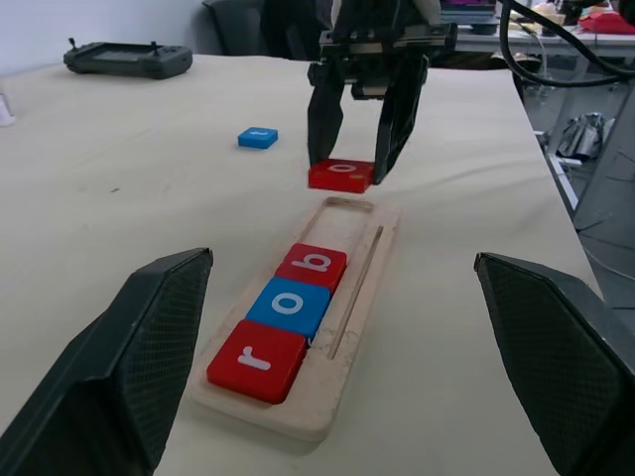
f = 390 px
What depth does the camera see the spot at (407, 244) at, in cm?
Depth: 25.7 cm.
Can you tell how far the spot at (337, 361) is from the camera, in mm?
Looks like 172 mm.
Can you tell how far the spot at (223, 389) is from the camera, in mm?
Roughly 157 mm from the viewpoint.
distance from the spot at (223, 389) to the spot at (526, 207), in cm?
~25.5 cm
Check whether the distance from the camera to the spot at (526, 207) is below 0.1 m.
No.
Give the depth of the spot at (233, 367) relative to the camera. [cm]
Approximately 15.8 cm.
